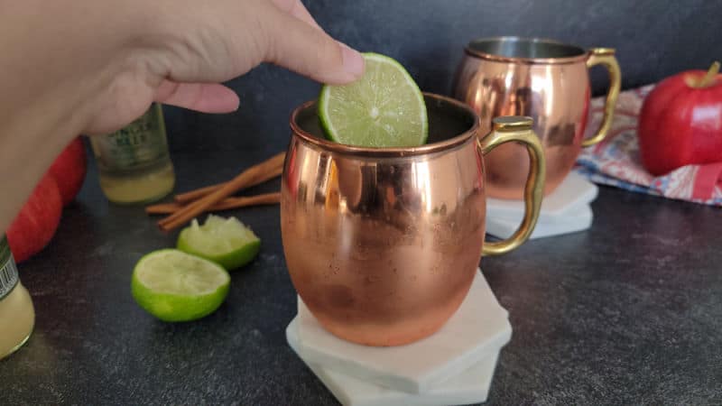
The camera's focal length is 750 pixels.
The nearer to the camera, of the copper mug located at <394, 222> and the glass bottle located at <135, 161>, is the copper mug.
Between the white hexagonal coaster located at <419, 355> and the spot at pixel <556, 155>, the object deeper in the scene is the spot at pixel <556, 155>.
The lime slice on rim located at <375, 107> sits 34.3cm from the camera.
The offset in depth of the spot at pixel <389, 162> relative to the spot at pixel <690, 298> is -10.7cm.
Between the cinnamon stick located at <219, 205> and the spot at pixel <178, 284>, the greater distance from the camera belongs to the cinnamon stick located at <219, 205>.
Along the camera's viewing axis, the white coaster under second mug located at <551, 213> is 46.2cm out.
